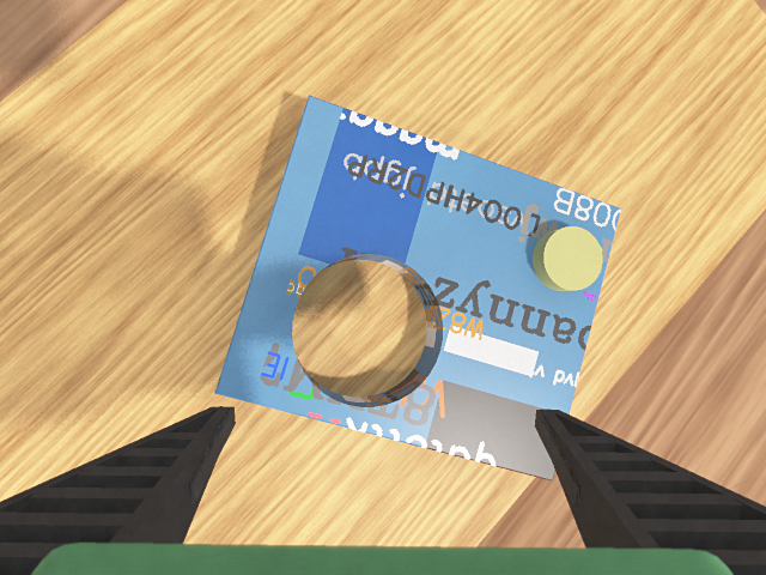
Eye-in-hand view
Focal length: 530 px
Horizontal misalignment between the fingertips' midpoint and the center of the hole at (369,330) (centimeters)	1.7
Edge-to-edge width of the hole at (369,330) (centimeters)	4.6
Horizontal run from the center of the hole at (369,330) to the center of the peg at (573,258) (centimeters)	6.7
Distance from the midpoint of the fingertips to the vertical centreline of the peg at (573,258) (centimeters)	7.8
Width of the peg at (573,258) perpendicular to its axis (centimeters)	2.0
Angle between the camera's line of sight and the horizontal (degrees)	79
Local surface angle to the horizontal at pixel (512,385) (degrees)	0
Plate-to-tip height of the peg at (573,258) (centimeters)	0.7
